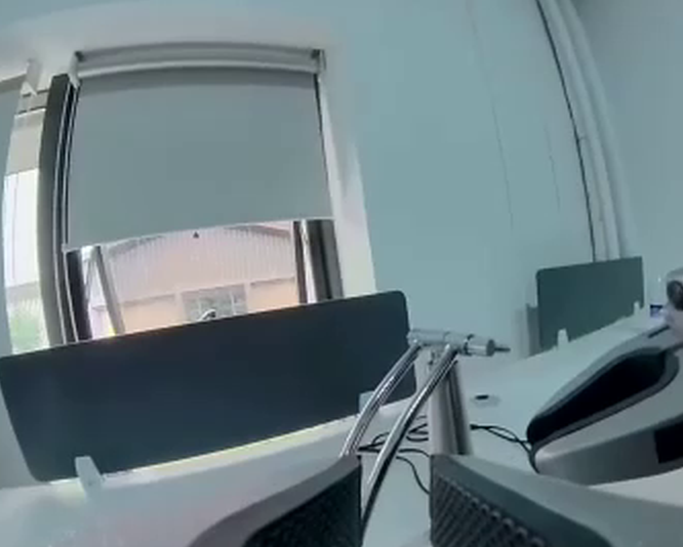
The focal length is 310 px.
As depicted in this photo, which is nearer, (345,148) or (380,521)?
(380,521)

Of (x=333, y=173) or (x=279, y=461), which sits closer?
(x=279, y=461)

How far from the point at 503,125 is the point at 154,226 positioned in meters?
1.095

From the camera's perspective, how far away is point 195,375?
512 mm

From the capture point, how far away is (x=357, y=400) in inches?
23.21

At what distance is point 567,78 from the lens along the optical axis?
1088 mm

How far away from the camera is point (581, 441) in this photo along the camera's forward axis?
98 mm

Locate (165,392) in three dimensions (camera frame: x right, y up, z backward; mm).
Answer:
(-310, -194, -493)

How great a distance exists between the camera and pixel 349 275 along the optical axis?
33.36 inches

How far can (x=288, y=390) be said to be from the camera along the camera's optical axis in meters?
0.553

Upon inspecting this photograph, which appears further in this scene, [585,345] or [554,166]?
[554,166]

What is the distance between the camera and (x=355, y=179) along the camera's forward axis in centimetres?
74.9

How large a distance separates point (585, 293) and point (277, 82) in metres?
1.193

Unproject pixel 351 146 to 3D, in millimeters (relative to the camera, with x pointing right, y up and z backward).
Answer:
(18, 315, -754)

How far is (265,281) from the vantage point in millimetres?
1145

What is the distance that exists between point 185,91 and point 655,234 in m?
1.835

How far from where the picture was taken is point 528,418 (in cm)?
43.9

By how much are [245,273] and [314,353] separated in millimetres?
643

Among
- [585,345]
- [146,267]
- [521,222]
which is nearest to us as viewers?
[585,345]

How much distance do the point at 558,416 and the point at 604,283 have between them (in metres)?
1.096

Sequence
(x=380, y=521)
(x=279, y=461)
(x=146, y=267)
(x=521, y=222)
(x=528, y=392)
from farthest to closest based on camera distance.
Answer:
(x=146, y=267)
(x=521, y=222)
(x=528, y=392)
(x=279, y=461)
(x=380, y=521)

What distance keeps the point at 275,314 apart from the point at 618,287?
1239 mm

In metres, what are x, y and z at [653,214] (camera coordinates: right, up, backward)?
(1.349, 0.314, -0.945)
